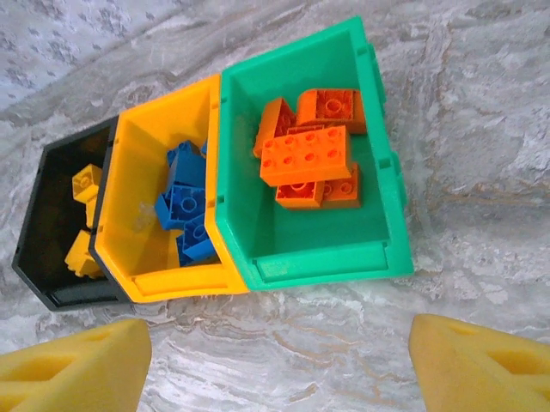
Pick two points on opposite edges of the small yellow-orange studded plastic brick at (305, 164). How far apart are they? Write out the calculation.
Real size ≈ 3.4 cm
Edges: (302, 133), (308, 181)
Size in pixels = sqrt((308 - 302)^2 + (181 - 133)^2) = 48 px
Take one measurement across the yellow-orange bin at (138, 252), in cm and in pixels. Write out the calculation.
Real size ≈ 18.2 cm
Edges: (149, 101), (175, 297)
Size in pixels = sqrt((175 - 149)^2 + (297 - 101)^2) = 198 px
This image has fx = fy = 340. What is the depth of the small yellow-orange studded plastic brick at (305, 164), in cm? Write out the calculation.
Depth = focal length * real size / size in pixels = 340 * 3.4 / 48 = 24.1 cm
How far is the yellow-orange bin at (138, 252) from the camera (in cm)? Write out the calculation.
Depth = focal length * real size / size in pixels = 340 * 18.2 / 198 = 31.3 cm
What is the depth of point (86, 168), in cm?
38.6
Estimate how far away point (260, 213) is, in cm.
27.8
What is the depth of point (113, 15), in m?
0.501
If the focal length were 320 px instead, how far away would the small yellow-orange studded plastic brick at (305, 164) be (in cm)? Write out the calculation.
Depth = focal length * real size / size in pixels = 320 * 3.4 / 48 = 22.7 cm
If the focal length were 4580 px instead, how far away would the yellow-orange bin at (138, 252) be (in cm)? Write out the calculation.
Depth = focal length * real size / size in pixels = 4580 * 18.2 / 198 = 421.0 cm
